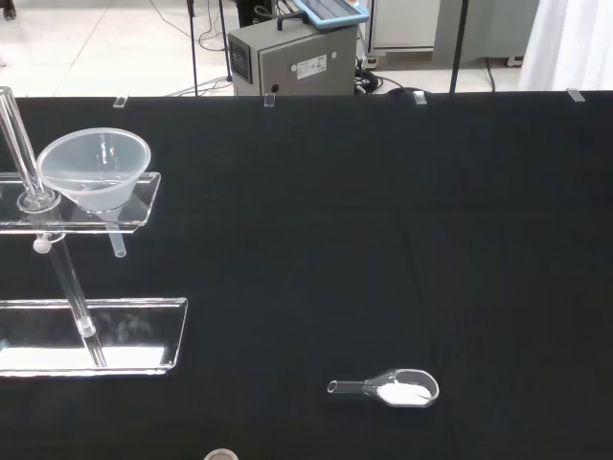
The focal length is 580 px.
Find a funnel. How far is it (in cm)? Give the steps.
Position in the image: (94, 170)
Opposite edges: (58, 139), (133, 187)
Size in pixels = √((133 - 58)² + (187 - 139)²) = 89 px
True size ≈ 8.0 cm
Distance = focal length · true size / size in pixels = 580 · 8.0 / 89 = 52.1 cm
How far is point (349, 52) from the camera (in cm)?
221.4
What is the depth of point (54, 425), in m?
0.56
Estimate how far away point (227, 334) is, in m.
0.64
